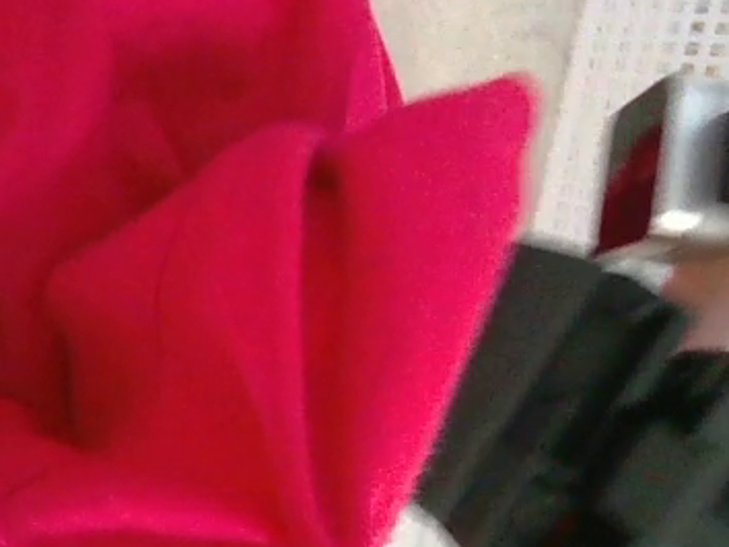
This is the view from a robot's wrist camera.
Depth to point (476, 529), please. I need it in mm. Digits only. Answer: 149
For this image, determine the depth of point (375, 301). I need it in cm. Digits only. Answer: 11.3
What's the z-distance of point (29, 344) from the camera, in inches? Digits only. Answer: 8.0
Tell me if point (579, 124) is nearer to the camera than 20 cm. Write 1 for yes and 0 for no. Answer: 0
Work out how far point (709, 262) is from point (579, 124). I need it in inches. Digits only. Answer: 11.7
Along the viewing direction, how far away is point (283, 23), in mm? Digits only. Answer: 223
